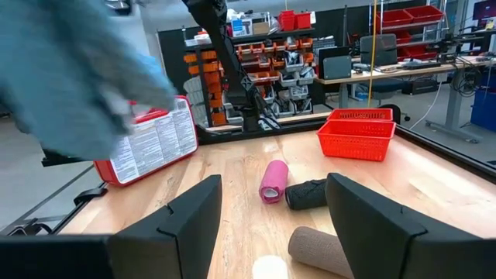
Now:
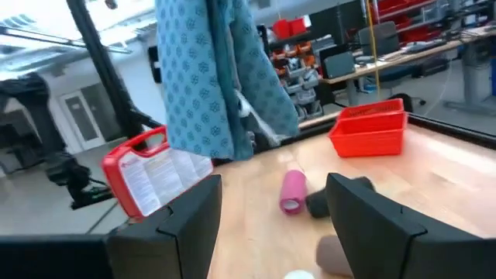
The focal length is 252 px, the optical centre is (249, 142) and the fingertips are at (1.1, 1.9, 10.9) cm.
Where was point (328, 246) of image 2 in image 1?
[303, 236]
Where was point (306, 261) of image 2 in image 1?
[279, 248]
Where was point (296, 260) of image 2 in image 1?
[269, 247]
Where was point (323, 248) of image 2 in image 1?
[298, 238]
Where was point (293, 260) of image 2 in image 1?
[266, 245]
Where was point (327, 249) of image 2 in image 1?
[302, 239]
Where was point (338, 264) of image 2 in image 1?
[311, 256]
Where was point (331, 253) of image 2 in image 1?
[305, 244]
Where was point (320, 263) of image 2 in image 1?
[291, 252]
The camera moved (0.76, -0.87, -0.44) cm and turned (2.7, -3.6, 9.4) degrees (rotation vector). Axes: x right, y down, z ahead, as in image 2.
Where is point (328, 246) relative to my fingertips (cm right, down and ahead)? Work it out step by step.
Match in image 1: (303, 236)
Lens distortion: small
Without the rotation = (303, 236) rotated by (-2.7, 3.6, -9.4) degrees = (337, 240)
Shift in x = 337 - 328 = 9 px, too small to triangulate
Depth by eye ≈ 29.3 cm
Right of the camera = (x - centre x) × depth / focal length = (328 - 249) × 29.3 / 252 = 9.2 cm
Down from the camera = (y - centre y) × depth / focal length = (246 - 142) × 29.3 / 252 = 12.1 cm
From the fingertips = (right, down, depth) - fingertips = (9.2, 12.1, 29.3) - (1.1, 1.9, 10.9) = (8.1, 10.2, 18.4) cm
Would closing now pinch that exact spot? no
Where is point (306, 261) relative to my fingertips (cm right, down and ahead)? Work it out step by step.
Match in image 1: (279, 248)
Lens distortion: small
Without the rotation = (279, 248) rotated by (-2.7, 3.6, -9.4) degrees = (314, 256)
Shift in x = 314 - 306 = 8 px, too small to triangulate
Depth by eye ≈ 32.3 cm
Right of the camera = (x - centre x) × depth / focal length = (306 - 249) × 32.3 / 252 = 7.3 cm
Down from the camera = (y - centre y) × depth / focal length = (261 - 142) × 32.3 / 252 = 15.3 cm
From the fingertips = (right, down, depth) - fingertips = (7.3, 15.3, 32.3) - (1.1, 1.9, 10.9) = (6.2, 13.4, 21.4) cm
Would closing now pinch that exact spot? no
